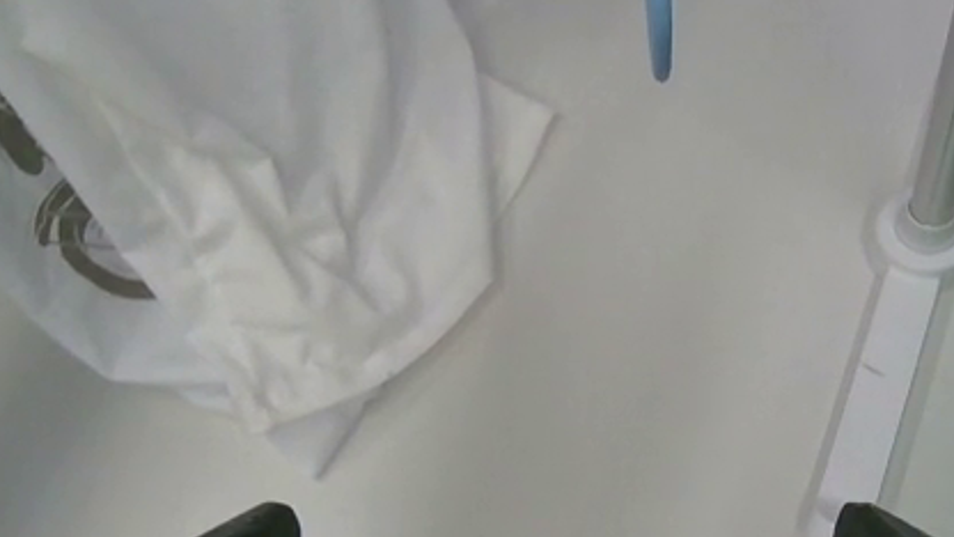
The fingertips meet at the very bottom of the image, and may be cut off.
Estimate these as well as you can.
[INFO] the white fabric near (x=212, y=21) left/right from fingers: Left by 7.3 inches
[INFO] the white fabric near (x=212, y=21) distance to camera: 17.8 inches
